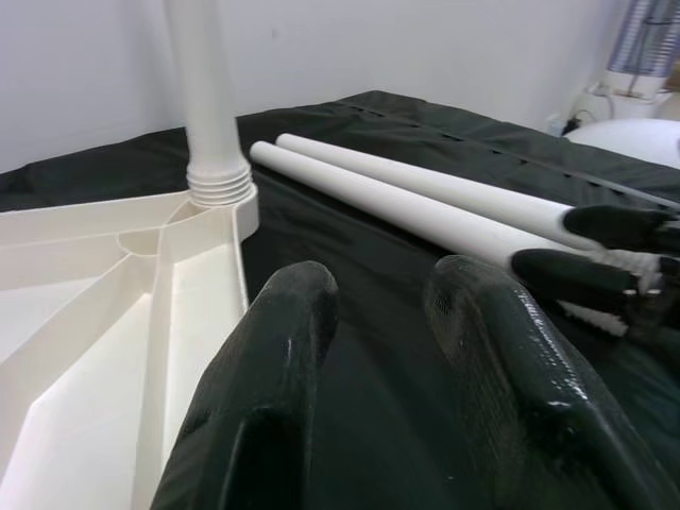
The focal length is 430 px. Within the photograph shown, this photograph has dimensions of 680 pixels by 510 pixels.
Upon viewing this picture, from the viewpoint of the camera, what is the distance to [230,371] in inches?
2.44

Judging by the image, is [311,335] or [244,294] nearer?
[311,335]

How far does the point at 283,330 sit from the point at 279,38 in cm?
57.4

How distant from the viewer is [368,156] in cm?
41.8

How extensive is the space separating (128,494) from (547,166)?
0.477 m

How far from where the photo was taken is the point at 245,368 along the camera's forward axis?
61mm

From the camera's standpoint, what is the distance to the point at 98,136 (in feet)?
1.487

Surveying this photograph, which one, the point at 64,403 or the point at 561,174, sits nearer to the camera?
the point at 64,403

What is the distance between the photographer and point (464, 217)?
0.323 meters

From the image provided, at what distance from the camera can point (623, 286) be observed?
218 millimetres

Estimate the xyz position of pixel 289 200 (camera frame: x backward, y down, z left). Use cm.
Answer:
(-40.1, -4.6, 5.4)

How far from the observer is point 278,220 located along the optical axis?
37.4 cm

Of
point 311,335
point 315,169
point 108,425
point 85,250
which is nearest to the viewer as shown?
point 311,335

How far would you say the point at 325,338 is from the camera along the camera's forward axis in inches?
3.40

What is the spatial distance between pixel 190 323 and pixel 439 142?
1.205ft

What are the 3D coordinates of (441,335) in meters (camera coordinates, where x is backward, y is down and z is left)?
(-0.093, 0.018, -0.020)

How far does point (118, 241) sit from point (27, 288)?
6.4 centimetres

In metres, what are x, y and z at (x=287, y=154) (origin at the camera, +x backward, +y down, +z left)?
(-0.434, -0.096, 0.060)

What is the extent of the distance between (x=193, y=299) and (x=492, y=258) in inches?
7.79

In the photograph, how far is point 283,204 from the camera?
39.6 centimetres

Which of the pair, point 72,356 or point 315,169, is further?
point 315,169

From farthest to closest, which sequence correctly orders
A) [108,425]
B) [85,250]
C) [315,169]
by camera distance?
[315,169], [85,250], [108,425]

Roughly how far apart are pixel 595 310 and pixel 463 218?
11.4 cm
